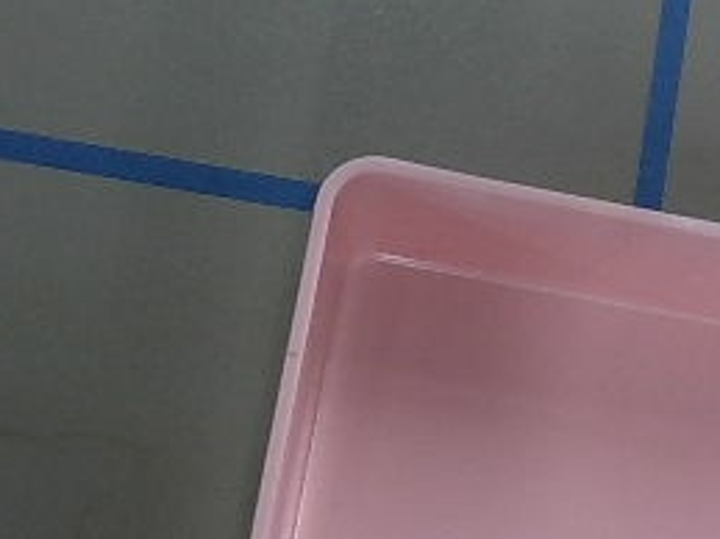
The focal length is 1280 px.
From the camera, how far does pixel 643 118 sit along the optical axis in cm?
44.4

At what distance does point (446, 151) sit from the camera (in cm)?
44.0

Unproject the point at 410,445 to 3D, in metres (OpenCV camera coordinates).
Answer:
(0.017, 0.059, 0.425)

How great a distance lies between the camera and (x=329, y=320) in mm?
420

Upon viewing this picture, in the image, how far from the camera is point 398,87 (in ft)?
1.450

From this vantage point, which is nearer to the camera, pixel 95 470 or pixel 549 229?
pixel 549 229

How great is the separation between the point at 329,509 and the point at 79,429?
86 millimetres

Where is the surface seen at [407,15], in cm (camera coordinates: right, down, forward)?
(1.6, -8.8, 44.5)

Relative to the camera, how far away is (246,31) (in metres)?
0.442

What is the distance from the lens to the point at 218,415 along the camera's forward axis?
0.426 meters

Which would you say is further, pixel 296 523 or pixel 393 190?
pixel 296 523

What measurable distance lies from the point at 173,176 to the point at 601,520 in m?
0.184

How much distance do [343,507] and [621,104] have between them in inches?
6.62

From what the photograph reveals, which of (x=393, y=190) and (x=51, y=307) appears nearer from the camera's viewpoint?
(x=393, y=190)

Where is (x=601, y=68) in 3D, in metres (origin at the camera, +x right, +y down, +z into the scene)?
(0.084, -0.070, 0.446)

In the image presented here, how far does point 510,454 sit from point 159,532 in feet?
0.385

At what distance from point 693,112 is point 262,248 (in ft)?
0.516

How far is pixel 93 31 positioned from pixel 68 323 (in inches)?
3.91

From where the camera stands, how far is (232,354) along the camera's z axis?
1.405 feet

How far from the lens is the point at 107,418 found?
0.424 meters

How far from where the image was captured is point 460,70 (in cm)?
44.4
